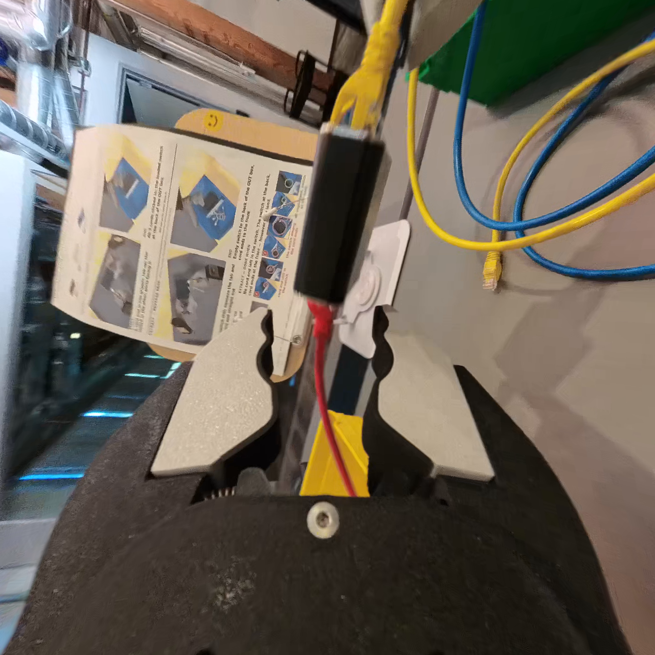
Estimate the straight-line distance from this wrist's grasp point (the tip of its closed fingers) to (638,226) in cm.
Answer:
21.7

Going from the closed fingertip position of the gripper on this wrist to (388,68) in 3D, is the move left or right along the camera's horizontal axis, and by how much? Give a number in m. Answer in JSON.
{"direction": "right", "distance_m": 0.020}

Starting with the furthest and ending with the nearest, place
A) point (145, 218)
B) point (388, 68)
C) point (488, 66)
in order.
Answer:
point (145, 218)
point (488, 66)
point (388, 68)

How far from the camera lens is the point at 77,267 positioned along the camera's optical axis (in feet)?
1.378

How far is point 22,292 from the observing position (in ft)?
7.061

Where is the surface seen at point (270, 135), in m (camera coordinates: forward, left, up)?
(0.358, 0.074, 0.250)

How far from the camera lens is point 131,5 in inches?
78.43

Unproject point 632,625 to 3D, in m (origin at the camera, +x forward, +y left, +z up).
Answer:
(0.155, -0.172, -0.168)

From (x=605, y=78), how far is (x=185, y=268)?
45.1 centimetres

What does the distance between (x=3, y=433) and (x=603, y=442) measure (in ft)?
11.562

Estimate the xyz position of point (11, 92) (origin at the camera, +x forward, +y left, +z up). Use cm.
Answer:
(274.4, 315.2, 234.5)

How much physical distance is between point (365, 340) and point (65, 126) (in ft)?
12.392

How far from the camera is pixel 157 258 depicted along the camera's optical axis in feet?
1.246

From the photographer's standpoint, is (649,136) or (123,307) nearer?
(649,136)

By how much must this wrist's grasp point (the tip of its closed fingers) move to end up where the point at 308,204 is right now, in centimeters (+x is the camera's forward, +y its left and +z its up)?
(-5.1, 0.5, 3.3)

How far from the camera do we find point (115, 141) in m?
0.373

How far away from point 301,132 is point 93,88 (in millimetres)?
4268

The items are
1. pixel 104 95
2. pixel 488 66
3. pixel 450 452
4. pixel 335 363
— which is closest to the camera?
pixel 450 452

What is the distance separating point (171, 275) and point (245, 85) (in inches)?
189.43

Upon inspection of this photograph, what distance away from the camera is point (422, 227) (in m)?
0.390

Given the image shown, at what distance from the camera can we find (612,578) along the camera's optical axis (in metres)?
0.165

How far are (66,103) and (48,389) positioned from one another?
3073 millimetres

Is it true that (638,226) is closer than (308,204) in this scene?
No

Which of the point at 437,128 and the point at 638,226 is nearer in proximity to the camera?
the point at 638,226

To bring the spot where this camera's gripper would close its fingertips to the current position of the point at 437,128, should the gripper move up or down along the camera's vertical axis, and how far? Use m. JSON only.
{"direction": "up", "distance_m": 0.280}

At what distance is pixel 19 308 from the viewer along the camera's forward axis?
7.024 feet

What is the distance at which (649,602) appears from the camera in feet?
0.495
